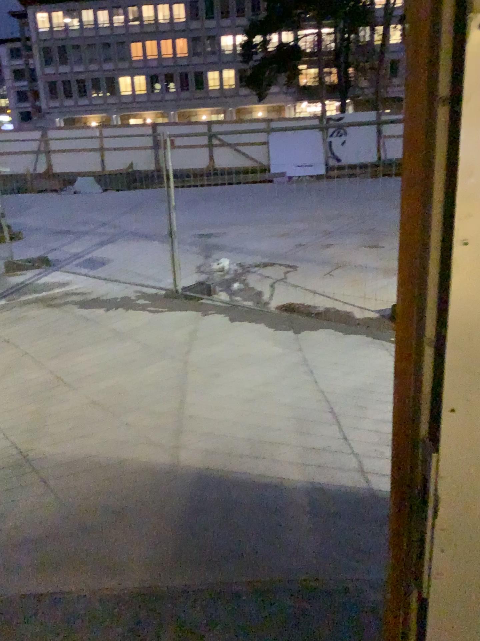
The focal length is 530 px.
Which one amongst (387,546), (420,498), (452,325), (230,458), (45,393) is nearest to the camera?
(452,325)

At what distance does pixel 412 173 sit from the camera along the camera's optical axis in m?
0.63

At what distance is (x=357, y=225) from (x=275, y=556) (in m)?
3.22

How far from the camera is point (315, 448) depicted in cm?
277

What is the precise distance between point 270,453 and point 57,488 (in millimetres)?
1056

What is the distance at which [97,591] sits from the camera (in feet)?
6.14

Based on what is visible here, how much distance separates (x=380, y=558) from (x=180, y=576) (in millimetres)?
733

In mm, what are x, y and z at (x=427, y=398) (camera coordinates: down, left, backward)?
(103, -230, -646)

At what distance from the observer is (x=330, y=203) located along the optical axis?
4758 mm

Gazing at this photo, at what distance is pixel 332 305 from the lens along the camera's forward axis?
488cm

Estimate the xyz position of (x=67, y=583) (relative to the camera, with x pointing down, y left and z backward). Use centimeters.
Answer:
(97, 62, -191)

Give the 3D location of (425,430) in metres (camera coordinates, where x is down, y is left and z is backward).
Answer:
(0.15, -0.23, -0.66)

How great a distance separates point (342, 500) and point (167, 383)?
177cm

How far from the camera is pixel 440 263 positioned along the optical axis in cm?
59

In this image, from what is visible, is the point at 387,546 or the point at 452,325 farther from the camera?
the point at 387,546

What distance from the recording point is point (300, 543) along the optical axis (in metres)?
2.06

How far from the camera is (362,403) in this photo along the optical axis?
322 cm

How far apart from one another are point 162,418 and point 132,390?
53 centimetres

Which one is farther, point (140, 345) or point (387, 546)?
point (140, 345)

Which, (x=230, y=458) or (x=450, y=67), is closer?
(x=450, y=67)

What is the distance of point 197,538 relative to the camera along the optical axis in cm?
212

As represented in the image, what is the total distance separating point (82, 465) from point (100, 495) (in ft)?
1.09

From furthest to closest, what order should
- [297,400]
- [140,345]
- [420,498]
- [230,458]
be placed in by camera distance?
[140,345] > [297,400] > [230,458] > [420,498]
